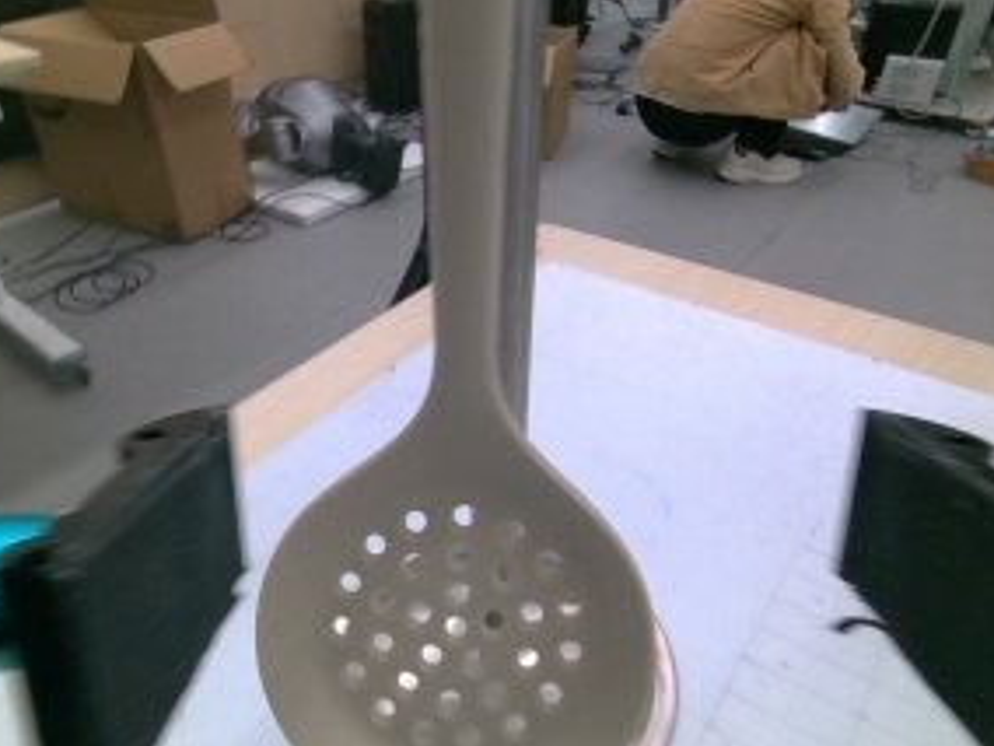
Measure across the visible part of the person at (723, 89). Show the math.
Actual span ≈ 68.2 cm
Opposite edges: (635, 89), (859, 89)
Span in the image = 859 − 635 = 224 px
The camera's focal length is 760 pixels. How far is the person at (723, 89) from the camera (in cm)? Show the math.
Depth = focal length × actual span ÷ span in the image = 760 × 68.2 ÷ 224 = 231.4 cm
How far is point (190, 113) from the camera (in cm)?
198.2
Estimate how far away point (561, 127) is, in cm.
269.2
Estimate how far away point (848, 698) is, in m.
0.306
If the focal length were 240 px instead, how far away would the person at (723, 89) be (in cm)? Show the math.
Depth = focal length × actual span ÷ span in the image = 240 × 68.2 ÷ 224 = 73.1 cm
